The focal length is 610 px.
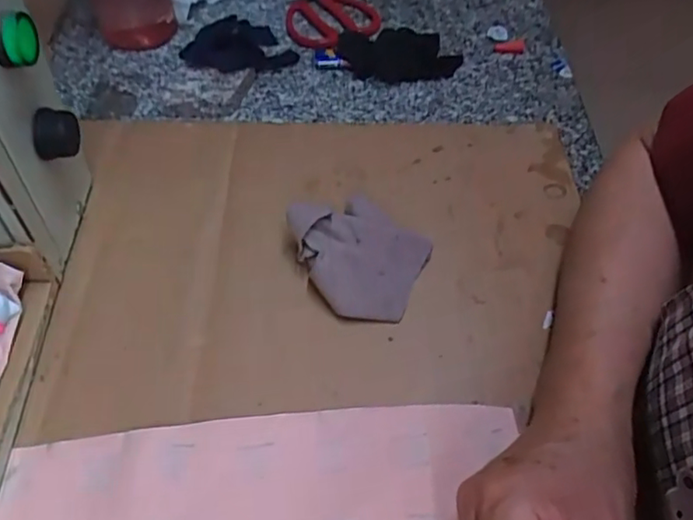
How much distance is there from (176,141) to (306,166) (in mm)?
119

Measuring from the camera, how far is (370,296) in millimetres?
392

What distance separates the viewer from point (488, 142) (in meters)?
0.51

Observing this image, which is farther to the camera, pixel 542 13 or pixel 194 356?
pixel 542 13

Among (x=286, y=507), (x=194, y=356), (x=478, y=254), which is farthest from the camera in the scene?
(x=478, y=254)

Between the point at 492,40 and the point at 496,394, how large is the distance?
15.75 inches

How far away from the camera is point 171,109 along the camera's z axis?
1.720 feet

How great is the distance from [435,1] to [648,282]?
0.43m

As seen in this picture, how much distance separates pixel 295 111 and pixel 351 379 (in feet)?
0.89

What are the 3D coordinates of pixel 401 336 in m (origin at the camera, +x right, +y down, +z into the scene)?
(0.035, 0.049, 0.384)

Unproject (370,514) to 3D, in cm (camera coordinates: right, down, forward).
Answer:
(1.3, 13.3, 31.6)

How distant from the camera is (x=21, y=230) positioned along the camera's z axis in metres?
0.35

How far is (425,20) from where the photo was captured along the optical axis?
63.1 cm

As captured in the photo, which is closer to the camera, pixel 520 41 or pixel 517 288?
pixel 517 288

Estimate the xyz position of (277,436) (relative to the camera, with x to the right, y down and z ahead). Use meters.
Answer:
(-0.039, 0.100, 0.342)

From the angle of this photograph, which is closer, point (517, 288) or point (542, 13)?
point (517, 288)

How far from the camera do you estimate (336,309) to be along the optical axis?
39.0cm

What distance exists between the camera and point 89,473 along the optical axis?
0.33 metres

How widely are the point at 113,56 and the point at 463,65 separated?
34.0cm

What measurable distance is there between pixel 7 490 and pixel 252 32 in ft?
1.36

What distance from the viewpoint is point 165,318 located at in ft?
1.33

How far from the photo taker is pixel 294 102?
1.797 ft

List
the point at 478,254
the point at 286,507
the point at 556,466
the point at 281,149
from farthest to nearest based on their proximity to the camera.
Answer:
the point at 281,149 → the point at 478,254 → the point at 286,507 → the point at 556,466
